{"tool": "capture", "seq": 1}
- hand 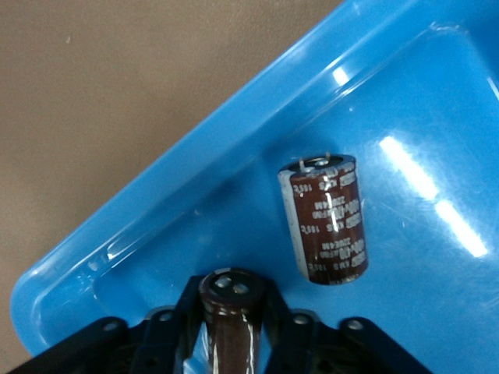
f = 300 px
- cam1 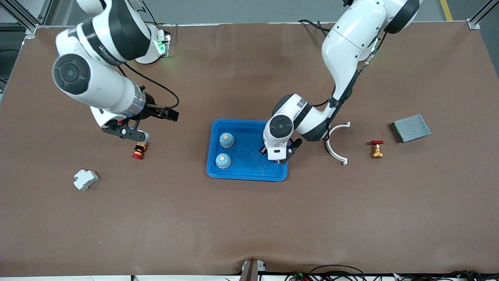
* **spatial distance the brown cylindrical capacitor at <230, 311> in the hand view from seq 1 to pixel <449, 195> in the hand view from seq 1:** 11 centimeters.
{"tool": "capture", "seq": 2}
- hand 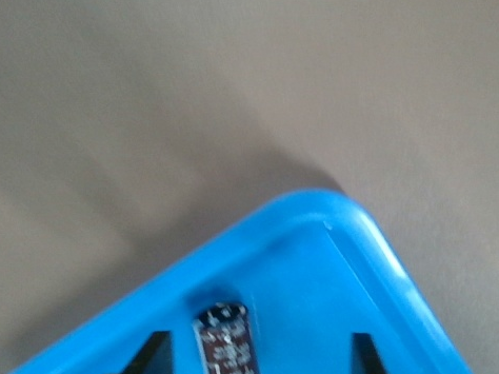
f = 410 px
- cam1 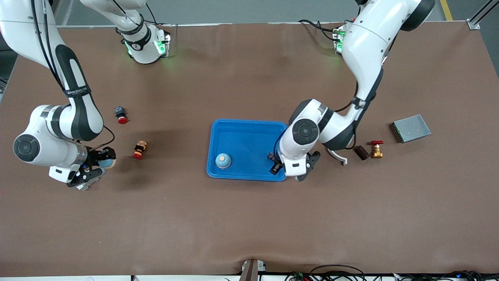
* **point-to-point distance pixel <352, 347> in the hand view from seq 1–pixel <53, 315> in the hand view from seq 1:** 14 centimeters.
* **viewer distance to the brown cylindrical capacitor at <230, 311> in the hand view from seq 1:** 13 centimeters.
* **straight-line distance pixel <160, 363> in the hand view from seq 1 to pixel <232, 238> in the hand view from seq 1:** 7 centimeters.
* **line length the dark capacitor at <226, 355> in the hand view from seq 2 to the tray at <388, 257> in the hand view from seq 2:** 10 centimeters.
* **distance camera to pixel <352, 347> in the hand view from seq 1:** 10 centimeters.
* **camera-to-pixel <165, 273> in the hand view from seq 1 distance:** 16 centimeters.
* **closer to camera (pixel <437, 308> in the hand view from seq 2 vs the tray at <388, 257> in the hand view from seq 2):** The tray at <388, 257> in the hand view from seq 2.
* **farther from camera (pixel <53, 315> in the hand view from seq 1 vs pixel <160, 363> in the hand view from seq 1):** Pixel <53, 315> in the hand view from seq 1.
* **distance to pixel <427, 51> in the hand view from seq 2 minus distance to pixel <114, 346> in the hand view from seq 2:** -4 centimeters.
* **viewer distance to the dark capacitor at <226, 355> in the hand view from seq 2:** 20 centimeters.
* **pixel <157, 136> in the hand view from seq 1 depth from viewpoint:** 14 centimeters.
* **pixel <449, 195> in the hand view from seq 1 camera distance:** 13 centimeters.
